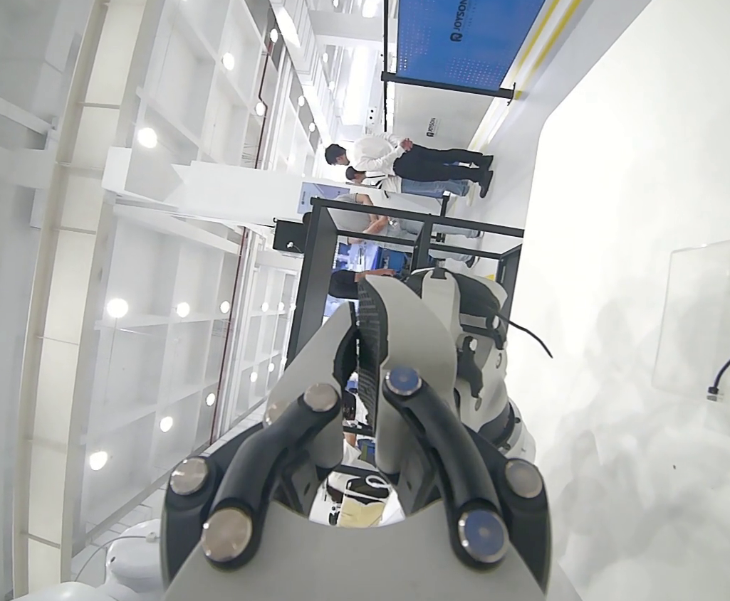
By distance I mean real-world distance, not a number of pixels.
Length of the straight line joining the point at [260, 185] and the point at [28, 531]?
5.3 m
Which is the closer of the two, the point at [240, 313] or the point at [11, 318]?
the point at [11, 318]
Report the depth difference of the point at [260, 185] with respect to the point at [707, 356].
4.2 m
